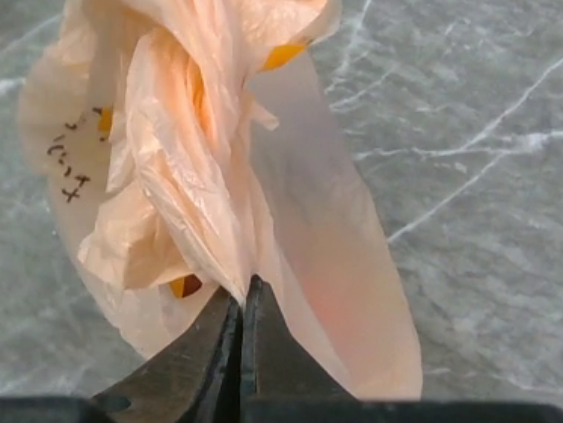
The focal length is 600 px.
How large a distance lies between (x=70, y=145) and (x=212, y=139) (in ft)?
0.417

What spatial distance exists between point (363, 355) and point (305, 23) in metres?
0.209

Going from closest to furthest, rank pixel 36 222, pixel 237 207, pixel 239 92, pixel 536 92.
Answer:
pixel 237 207 → pixel 239 92 → pixel 36 222 → pixel 536 92

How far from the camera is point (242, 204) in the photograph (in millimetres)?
150

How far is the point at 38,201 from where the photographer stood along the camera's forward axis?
0.395 metres

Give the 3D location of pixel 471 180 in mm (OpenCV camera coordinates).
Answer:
(125, -20, 394)

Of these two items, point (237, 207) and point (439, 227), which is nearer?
point (237, 207)

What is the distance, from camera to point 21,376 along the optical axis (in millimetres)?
350

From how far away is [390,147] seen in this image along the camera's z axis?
15.97 inches

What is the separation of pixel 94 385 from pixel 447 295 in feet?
0.719

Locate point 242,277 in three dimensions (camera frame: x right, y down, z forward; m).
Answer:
(-0.009, 0.015, 0.132)

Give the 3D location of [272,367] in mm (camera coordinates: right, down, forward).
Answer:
(-1, 23, 89)

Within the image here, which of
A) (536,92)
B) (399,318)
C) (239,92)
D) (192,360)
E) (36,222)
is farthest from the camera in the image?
(536,92)

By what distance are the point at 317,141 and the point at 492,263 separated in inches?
5.42

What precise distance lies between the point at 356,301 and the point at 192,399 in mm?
287

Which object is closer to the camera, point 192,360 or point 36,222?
point 192,360

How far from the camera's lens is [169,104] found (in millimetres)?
156

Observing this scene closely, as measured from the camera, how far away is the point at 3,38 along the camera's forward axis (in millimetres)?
452

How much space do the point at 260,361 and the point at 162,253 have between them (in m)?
0.075

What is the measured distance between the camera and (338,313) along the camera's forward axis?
1.150 ft

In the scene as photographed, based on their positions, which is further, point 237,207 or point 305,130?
point 305,130

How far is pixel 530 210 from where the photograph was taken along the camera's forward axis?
385 millimetres

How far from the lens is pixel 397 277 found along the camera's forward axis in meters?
0.368
